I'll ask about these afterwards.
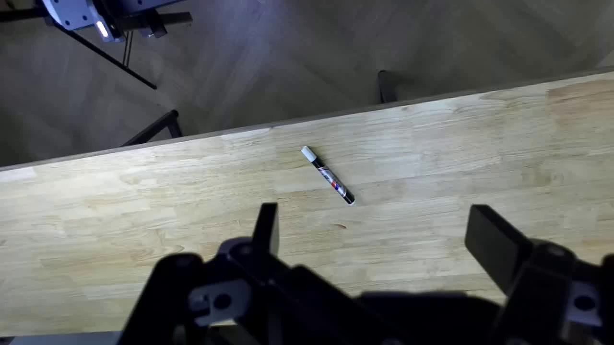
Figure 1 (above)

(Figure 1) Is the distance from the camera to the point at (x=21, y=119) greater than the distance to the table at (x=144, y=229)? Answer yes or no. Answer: Yes.
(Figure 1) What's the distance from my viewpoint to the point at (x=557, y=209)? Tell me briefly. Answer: 65.4 cm from the camera.
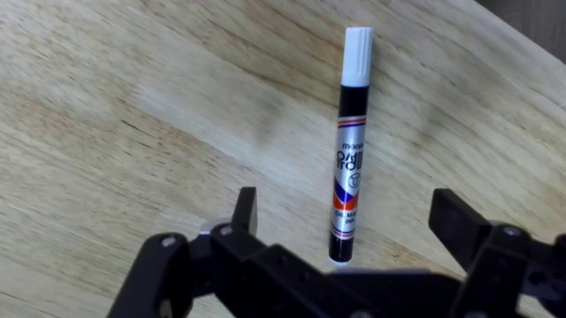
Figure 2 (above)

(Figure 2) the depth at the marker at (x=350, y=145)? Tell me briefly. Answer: Approximately 17.9 cm.
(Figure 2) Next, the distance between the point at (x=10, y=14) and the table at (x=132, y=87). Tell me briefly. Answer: About 7.1 cm, straight-line.
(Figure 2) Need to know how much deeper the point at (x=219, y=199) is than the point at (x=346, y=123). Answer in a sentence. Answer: The point at (x=219, y=199) is farther by 3.9 cm.
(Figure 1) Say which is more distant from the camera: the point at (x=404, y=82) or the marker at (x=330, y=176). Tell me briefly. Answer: The point at (x=404, y=82), by depth.
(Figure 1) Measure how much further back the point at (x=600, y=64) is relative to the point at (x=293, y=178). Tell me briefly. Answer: Looks like 48.1 cm.
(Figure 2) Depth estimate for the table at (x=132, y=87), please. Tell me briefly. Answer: Maybe 18.7 cm.
